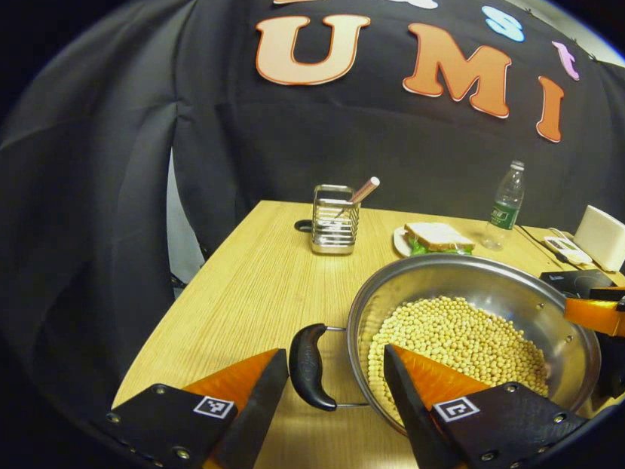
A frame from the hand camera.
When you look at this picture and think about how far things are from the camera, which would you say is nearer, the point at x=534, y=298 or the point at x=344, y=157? The point at x=534, y=298.
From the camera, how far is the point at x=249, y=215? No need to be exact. 20 inches.
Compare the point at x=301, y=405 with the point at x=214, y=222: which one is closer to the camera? The point at x=301, y=405.
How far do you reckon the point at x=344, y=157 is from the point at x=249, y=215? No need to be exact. 13 inches.
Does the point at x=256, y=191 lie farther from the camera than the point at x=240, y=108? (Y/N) Y.
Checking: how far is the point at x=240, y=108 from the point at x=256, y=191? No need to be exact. 12 inches.
